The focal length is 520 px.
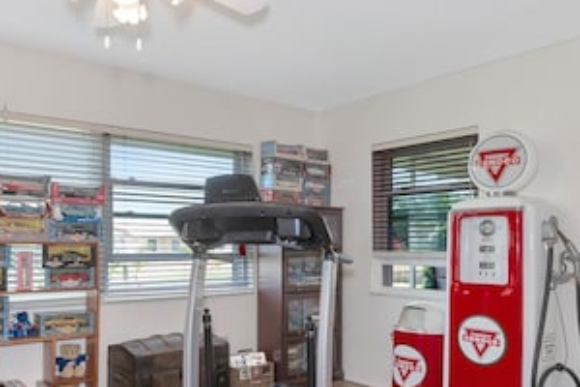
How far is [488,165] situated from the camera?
3860 mm

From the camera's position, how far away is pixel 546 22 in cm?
368

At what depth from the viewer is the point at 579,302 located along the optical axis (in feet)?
11.6

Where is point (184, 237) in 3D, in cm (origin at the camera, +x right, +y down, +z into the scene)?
(-59, 24, 279)

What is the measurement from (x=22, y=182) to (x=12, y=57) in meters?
0.91

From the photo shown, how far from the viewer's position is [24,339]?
303 cm

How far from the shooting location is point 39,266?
339cm

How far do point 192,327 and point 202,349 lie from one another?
110cm

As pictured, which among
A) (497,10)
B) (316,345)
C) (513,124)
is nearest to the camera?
(316,345)

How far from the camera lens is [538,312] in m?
3.47

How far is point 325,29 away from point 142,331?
252 cm

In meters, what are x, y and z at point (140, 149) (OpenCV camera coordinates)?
(-1.24, -0.34, 4.16)

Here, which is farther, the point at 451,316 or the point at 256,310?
the point at 256,310

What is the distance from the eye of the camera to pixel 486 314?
357 centimetres

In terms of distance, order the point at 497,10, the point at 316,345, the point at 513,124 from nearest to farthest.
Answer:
the point at 316,345, the point at 497,10, the point at 513,124

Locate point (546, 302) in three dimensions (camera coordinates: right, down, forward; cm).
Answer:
(152, 70, 341)

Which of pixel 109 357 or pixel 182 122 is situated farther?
pixel 182 122

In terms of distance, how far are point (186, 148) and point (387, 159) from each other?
1.81m

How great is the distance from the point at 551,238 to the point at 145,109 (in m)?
3.00

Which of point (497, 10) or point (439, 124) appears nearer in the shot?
point (497, 10)

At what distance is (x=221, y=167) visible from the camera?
15.5ft

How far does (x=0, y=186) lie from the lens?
309 cm

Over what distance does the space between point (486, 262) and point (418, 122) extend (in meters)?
1.51
